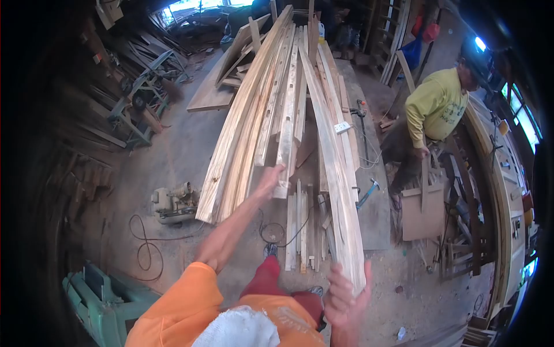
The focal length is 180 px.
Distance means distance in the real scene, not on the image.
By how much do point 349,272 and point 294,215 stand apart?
129.3cm

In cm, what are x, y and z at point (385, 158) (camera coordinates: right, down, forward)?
(97.4, -23.9, 137.7)

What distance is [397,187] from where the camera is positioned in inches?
56.46

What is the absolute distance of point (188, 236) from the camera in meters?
1.603

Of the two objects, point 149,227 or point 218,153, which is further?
point 149,227

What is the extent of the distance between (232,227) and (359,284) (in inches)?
12.15

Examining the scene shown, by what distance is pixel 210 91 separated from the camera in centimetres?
133.4

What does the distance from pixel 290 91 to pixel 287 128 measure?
0.951ft

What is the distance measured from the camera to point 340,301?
0.765ft

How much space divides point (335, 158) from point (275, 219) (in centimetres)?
124.5

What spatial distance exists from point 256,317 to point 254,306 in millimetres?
298

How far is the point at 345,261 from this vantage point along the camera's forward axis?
0.275m

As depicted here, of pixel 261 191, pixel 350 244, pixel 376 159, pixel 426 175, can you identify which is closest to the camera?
pixel 350 244

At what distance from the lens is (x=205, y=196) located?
651 mm

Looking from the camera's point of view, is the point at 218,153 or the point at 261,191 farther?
the point at 218,153

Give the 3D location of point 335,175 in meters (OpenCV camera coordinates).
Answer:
(0.132, -0.020, 0.388)

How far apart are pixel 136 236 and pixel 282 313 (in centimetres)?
226.1

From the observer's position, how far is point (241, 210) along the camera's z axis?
44.2cm

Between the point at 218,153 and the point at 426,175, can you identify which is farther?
the point at 426,175

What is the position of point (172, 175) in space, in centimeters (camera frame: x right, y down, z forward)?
(-123.2, -11.0, 183.3)

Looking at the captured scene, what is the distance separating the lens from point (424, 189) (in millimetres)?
941

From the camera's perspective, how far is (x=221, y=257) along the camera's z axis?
0.377 metres

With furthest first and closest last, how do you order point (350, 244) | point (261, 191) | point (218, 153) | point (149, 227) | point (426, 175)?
point (149, 227), point (426, 175), point (218, 153), point (261, 191), point (350, 244)
